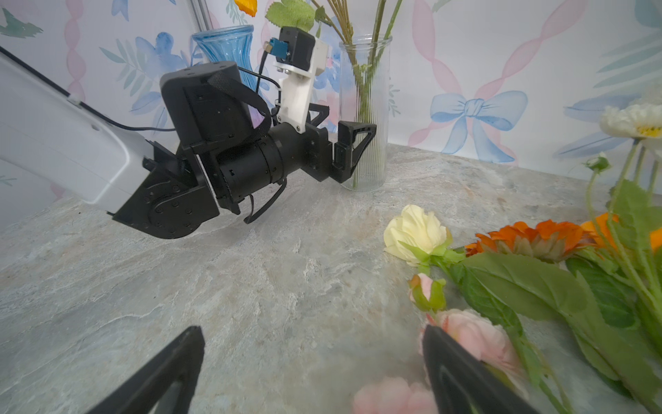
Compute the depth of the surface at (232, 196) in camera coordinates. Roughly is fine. 24 centimeters
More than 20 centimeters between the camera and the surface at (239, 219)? yes
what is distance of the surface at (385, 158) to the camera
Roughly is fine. 38 centimeters
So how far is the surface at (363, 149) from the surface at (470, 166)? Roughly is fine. 24 centimeters
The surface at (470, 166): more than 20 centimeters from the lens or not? yes
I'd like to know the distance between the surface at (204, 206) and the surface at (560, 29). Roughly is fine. 51 centimeters
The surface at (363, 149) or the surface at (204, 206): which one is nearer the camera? the surface at (204, 206)
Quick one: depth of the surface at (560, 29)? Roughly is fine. 32 centimeters
